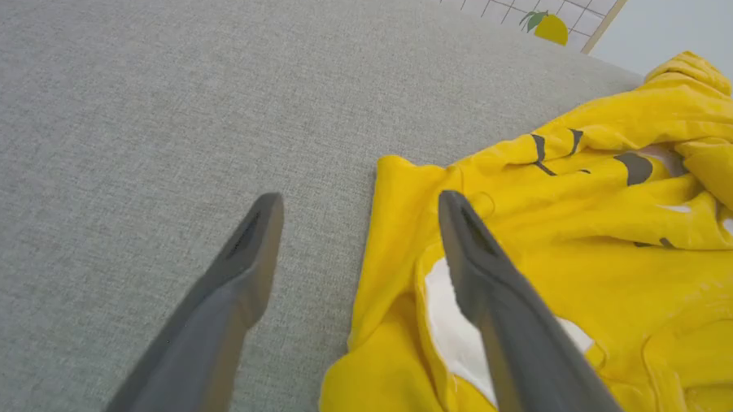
Depth to point 268,323, please. I need it in millimetres. A rough figure will do.
=> 149
Can you estimate how far point 25,45 is from point 526,202, in millimetres? A rough figure will do.
=> 281
Is the camera more than 400 millimeters away from the garment near 639,239?
=> No
Would point 214,280 be farther from the viewpoint than point 25,45?
=> No
I need the actual distance from point 214,280 to the garment near 639,239, not the on-screen one. I need it in millimetres. A rough figure will do.
=> 219
